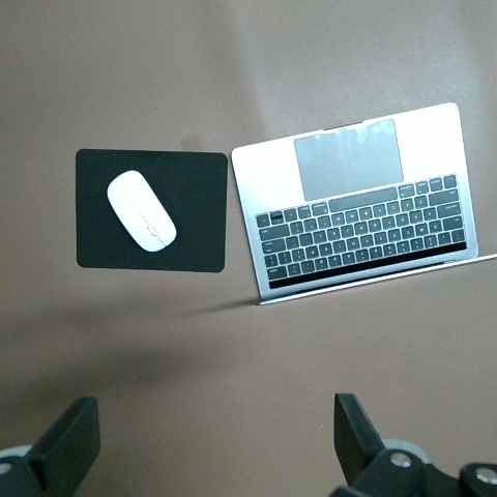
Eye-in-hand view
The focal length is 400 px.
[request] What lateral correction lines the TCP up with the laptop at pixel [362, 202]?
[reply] 6.6 inches to the right
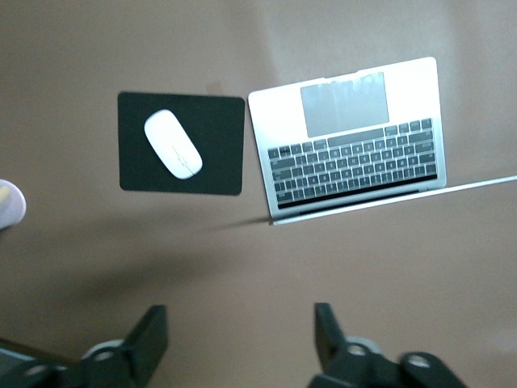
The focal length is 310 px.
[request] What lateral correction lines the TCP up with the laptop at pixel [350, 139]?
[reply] 6.1 inches to the right
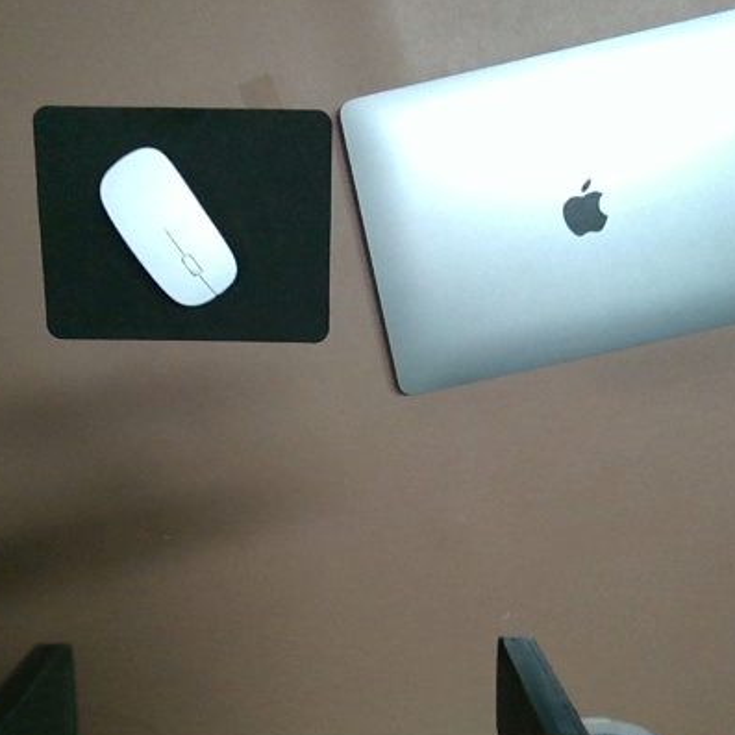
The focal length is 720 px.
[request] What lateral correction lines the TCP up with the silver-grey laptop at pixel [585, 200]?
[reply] 7.3 inches to the right
